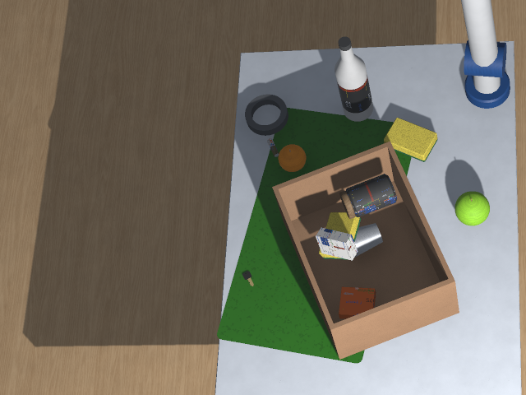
> Depth estimate for the sponge at 411,139, please.
393 centimeters
> What distance is the spot at pixel 105,371 from the camera at?
460 centimeters
> What's the distance from my viewpoint to the cup at 367,238?
378 centimeters
> Estimate the distance between the camera and the jar at 368,196.
370 centimeters
> distance camera the spot at pixel 505,93
394 centimeters
> Please compare the spot at pixel 53,211 and the spot at pixel 364,307 and say which is nearer to the camera.
The spot at pixel 364,307
> Say the depth of the spot at pixel 327,266.
383 centimeters
